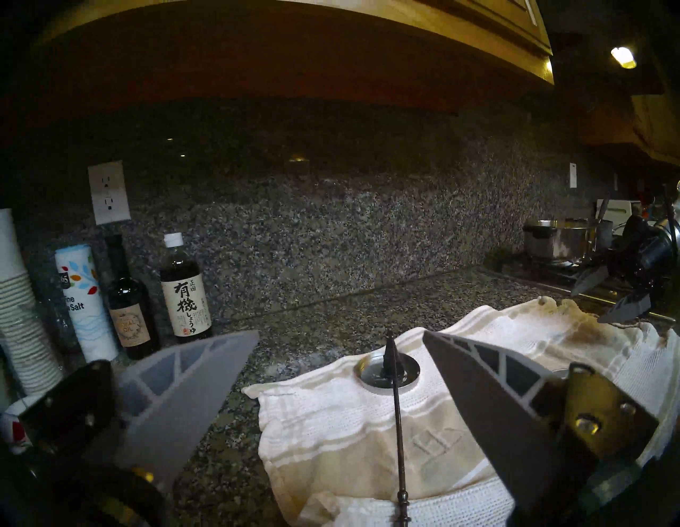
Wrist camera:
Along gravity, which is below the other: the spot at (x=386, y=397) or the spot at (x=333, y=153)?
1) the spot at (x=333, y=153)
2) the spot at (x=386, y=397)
2
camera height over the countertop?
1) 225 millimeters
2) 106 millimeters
1
